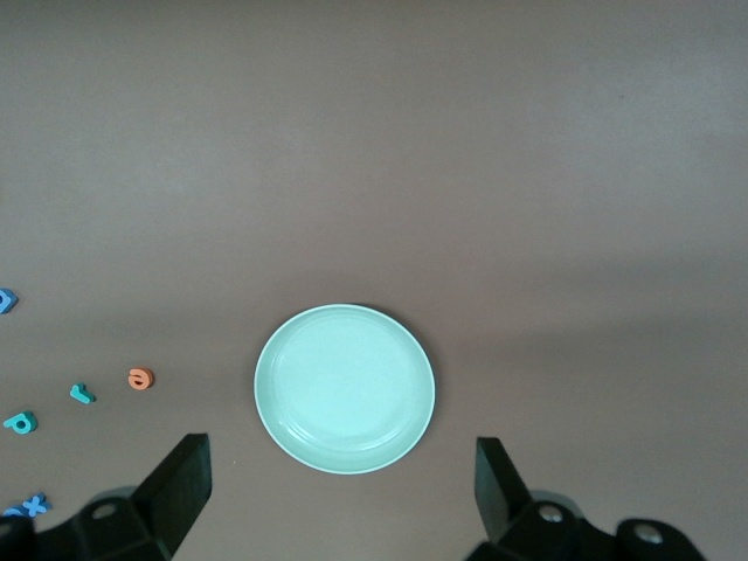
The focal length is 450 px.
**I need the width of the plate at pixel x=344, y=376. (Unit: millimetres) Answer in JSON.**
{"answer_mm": 198}

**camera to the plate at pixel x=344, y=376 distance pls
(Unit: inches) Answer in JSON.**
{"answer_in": 20.2}

